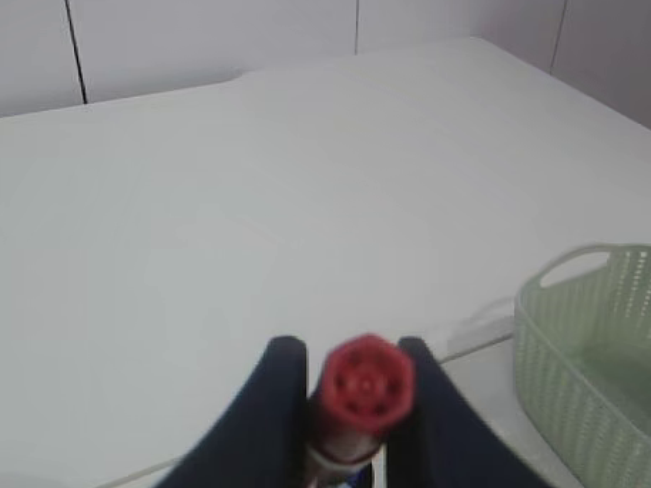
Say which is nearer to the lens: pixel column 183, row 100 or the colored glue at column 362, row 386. the colored glue at column 362, row 386
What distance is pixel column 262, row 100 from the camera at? about 91.9 centimeters
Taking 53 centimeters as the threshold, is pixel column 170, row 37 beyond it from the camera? yes
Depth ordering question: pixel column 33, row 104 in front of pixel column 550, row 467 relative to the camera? no
